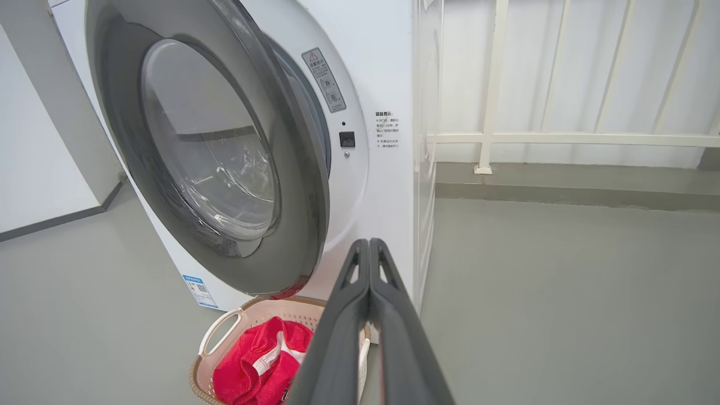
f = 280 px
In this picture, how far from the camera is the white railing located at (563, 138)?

It's roughly 97.1 centimeters from the lens.

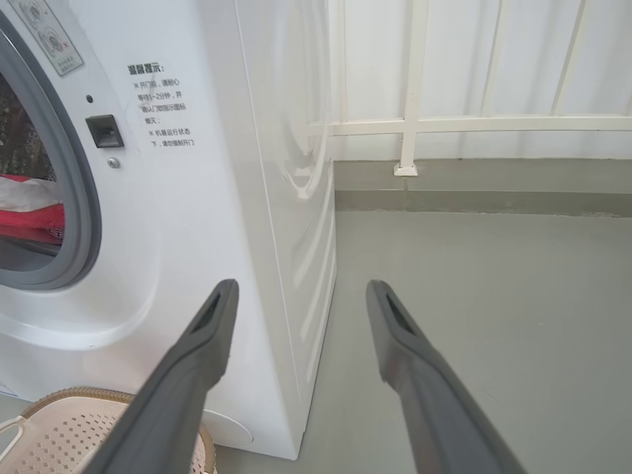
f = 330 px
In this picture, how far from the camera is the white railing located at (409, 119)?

It's roughly 88.4 centimeters from the lens.

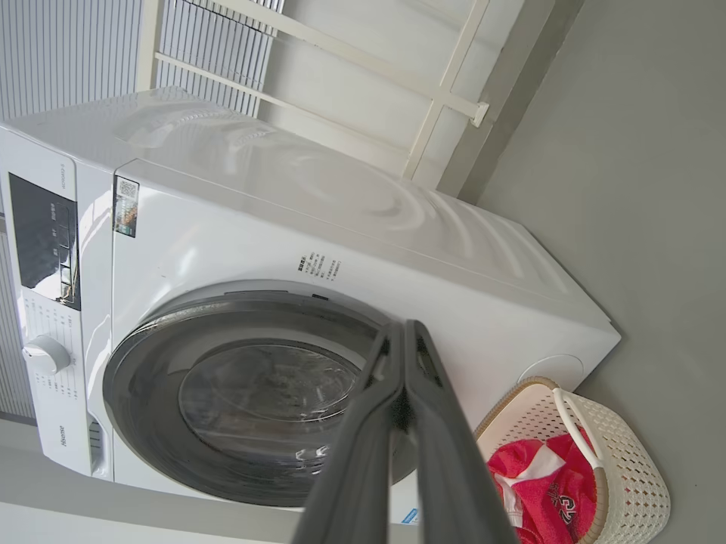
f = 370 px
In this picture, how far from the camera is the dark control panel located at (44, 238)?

It's roughly 44.2 centimeters from the lens.

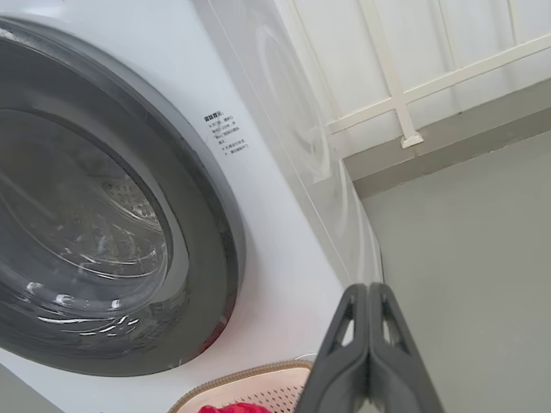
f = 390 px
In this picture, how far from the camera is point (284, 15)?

It's roughly 111.8 centimeters from the lens.

